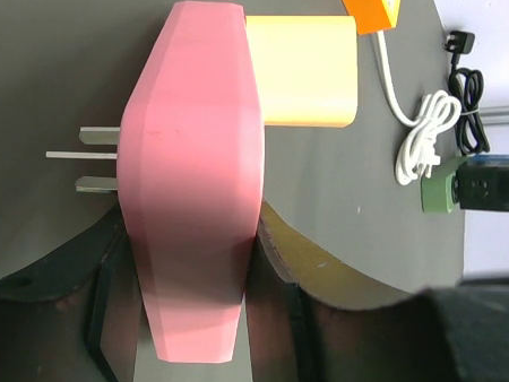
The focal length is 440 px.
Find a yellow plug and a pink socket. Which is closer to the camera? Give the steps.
Yellow plug: at (303, 71), depth ≈ 16.5 cm
Pink socket: at (195, 131), depth ≈ 9.3 cm
Comparison: 9.3 < 16.5
Closer to the camera: pink socket
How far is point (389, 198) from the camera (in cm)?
45.5
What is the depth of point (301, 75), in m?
0.165
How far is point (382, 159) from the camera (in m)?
0.442
